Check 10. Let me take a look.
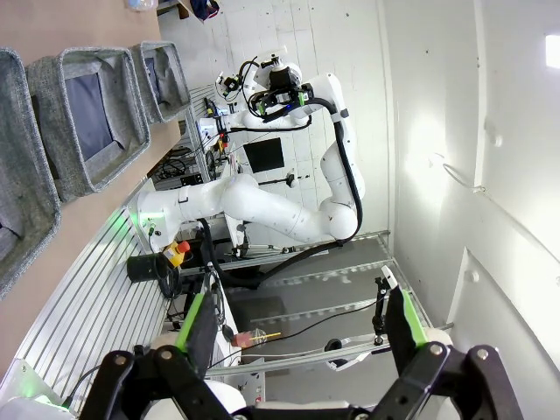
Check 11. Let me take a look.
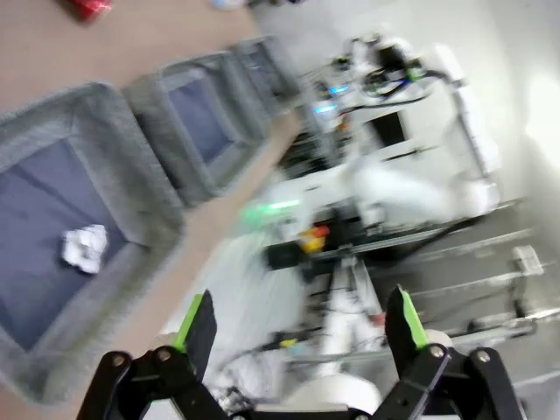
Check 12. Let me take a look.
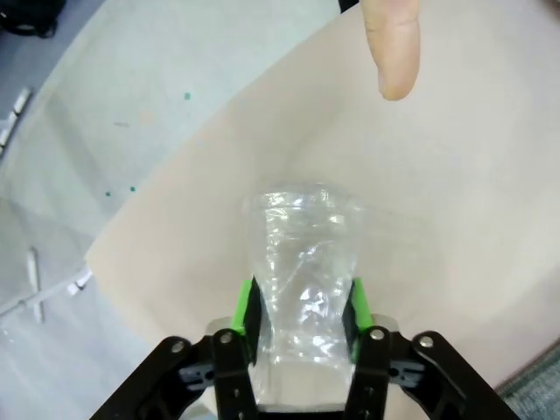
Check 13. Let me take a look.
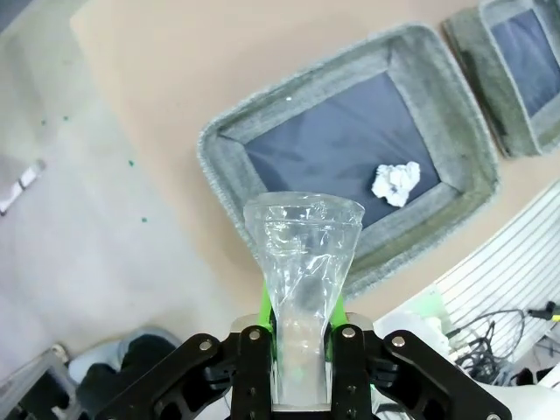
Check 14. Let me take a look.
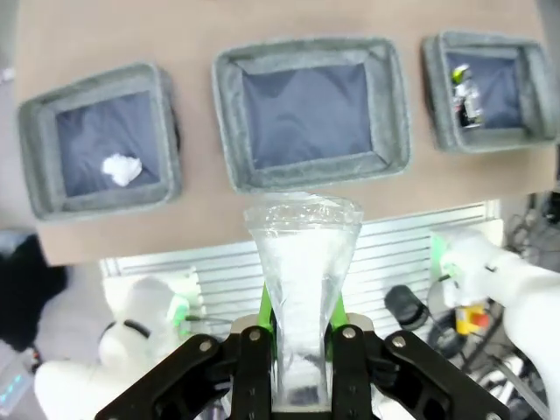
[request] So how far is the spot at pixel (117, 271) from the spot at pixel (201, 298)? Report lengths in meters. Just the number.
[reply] 0.22
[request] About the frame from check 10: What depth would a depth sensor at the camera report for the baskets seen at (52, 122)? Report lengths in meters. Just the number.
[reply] 0.34
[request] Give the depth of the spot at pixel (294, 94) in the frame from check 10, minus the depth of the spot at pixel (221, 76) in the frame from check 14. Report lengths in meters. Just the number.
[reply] 0.32
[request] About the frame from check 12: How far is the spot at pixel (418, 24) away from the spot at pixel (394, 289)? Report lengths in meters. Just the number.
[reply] 0.15
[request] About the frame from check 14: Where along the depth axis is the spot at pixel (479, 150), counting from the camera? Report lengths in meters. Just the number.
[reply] 0.46
